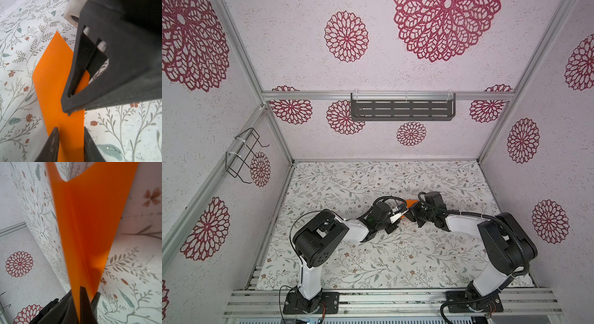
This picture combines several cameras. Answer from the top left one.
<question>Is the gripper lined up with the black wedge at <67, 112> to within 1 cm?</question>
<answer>No</answer>
